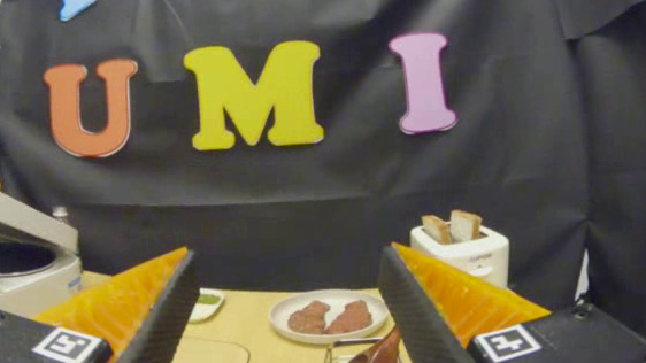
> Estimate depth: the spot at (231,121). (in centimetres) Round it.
~97 cm
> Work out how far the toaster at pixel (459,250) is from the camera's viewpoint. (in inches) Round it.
~20 in
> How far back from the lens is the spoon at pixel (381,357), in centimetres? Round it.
~35 cm
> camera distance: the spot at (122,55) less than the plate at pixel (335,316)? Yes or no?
No
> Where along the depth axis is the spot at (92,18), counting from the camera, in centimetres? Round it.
~88 cm
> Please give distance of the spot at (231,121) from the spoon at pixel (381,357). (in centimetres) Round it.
~80 cm
